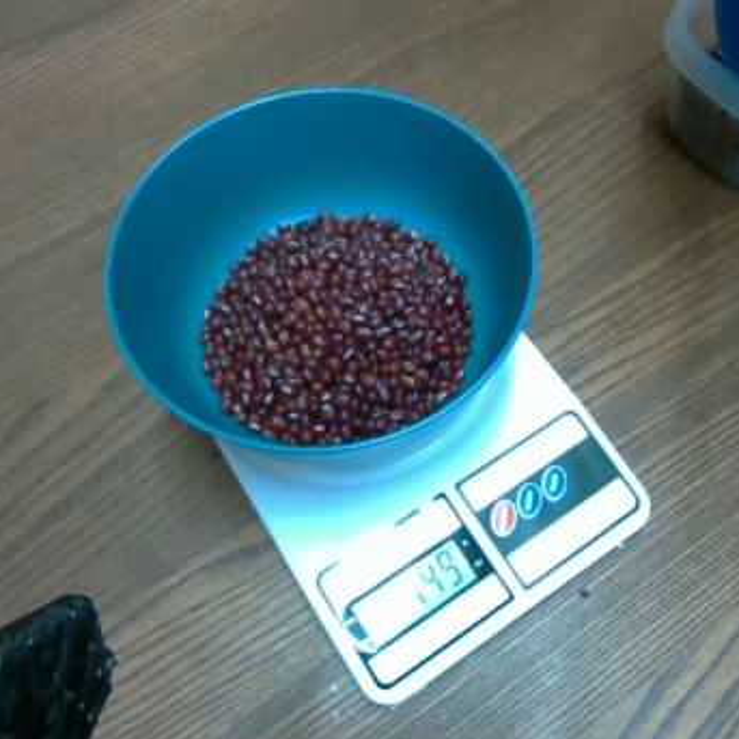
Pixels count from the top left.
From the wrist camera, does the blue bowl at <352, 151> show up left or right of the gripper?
left
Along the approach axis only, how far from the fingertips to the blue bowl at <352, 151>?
271 mm
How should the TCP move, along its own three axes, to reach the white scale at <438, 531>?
4 mm to the left, 120 mm down, 180 mm forward
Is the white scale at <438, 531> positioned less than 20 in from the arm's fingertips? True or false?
true
